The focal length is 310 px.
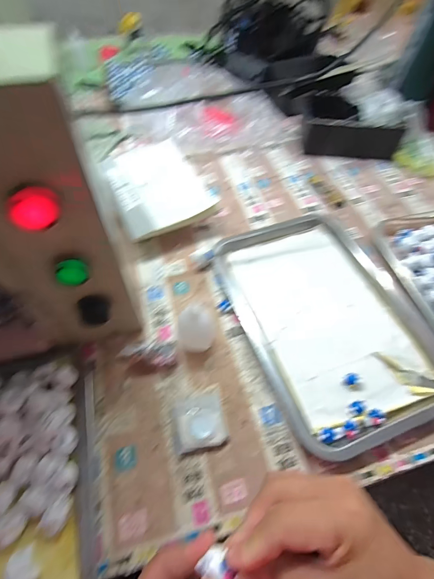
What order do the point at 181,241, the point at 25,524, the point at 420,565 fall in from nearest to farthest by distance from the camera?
the point at 420,565
the point at 25,524
the point at 181,241

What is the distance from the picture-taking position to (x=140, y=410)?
13.11 inches

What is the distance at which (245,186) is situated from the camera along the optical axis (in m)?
0.554

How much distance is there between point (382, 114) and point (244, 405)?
1.889 ft

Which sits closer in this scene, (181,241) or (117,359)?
(117,359)

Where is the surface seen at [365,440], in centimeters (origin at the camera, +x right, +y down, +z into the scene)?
(15.3, 15.5, 31.4)

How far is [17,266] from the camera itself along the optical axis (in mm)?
243

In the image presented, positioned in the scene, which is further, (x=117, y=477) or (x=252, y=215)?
(x=252, y=215)

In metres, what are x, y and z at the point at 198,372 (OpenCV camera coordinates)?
(-0.021, 0.098, 0.358)

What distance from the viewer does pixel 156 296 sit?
0.418 metres

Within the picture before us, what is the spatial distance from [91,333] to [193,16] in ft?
5.272

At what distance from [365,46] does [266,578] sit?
94.1 cm

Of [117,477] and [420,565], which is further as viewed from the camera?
[117,477]

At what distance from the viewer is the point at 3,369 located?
34.2 centimetres

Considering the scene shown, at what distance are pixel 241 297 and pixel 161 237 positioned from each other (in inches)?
6.81

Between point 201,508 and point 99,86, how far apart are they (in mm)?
857

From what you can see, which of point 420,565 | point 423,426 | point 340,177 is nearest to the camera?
point 420,565

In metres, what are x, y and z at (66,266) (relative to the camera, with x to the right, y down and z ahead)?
(-0.122, -0.018, 0.247)

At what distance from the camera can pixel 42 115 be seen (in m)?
0.171

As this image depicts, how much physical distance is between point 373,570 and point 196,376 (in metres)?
0.225

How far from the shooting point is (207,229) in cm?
49.3

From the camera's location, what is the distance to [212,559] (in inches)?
7.93

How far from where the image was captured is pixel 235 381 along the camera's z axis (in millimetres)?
355
